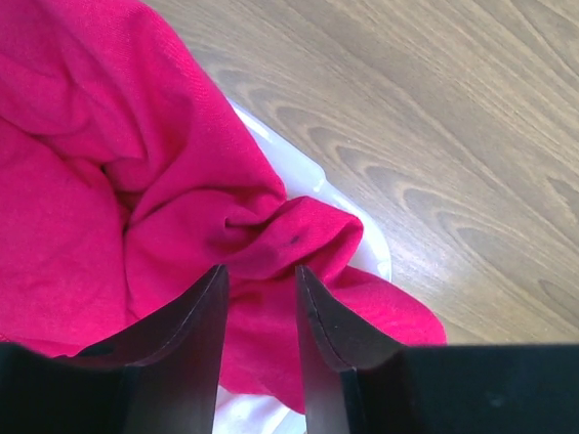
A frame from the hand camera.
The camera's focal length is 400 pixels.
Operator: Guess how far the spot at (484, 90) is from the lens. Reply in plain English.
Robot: The spot at (484, 90) sits about 12.1 in away.
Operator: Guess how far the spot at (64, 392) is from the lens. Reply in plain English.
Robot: The spot at (64, 392) sits about 1.7 in away.
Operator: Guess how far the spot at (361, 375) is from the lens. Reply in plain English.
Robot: The spot at (361, 375) sits about 1.7 in away.
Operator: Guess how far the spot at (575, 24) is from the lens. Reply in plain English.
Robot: The spot at (575, 24) sits about 12.5 in away.
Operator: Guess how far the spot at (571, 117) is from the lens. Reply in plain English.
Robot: The spot at (571, 117) sits about 13.0 in away.
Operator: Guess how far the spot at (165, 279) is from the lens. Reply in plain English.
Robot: The spot at (165, 279) sits about 7.6 in away.
